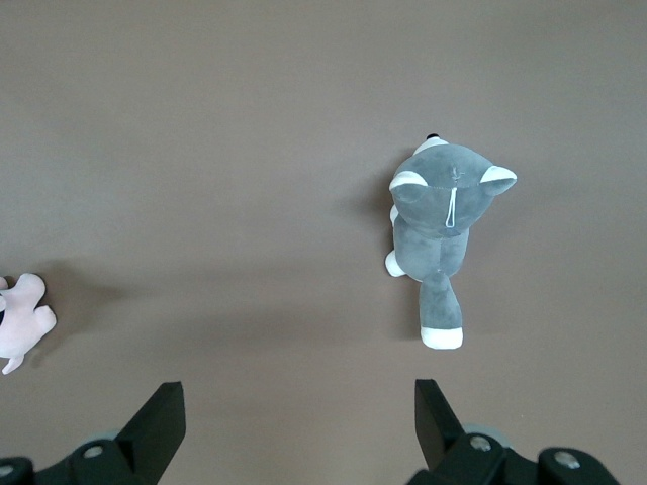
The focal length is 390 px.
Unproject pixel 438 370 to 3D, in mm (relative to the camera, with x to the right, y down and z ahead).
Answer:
(176, 198, 611)

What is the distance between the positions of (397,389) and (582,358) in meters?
0.294

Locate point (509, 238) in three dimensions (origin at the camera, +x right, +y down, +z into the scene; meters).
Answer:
(0.278, -0.008, 0.591)

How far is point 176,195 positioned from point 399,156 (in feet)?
1.115

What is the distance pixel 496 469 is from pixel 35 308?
696 mm

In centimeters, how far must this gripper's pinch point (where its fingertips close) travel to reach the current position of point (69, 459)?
8.4

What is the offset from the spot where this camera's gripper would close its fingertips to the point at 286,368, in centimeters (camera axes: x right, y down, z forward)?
(-5.1, 13.5, 44.7)

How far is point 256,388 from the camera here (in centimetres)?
61.4

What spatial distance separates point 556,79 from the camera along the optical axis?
0.568 metres

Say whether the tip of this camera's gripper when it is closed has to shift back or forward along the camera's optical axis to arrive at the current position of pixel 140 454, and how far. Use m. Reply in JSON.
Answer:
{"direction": "back", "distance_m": 0.050}

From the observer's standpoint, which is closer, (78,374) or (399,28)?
(399,28)

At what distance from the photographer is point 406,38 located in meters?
0.565

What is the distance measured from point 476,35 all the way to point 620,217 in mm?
348

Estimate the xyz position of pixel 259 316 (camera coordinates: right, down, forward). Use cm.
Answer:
(-10.3, 11.2, 60.4)

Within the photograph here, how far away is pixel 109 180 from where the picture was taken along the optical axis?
586 millimetres

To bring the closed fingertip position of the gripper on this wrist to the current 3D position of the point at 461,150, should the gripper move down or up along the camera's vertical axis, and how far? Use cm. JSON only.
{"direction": "up", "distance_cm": 16.6}

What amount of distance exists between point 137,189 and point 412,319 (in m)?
0.463

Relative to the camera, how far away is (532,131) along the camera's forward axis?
0.576m

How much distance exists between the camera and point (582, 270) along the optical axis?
59.4 cm

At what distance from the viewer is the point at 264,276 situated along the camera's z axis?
59.9 centimetres

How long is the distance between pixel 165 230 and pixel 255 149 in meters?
0.185

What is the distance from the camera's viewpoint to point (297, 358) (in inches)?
24.01

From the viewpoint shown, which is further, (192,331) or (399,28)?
(192,331)

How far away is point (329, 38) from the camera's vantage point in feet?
1.855
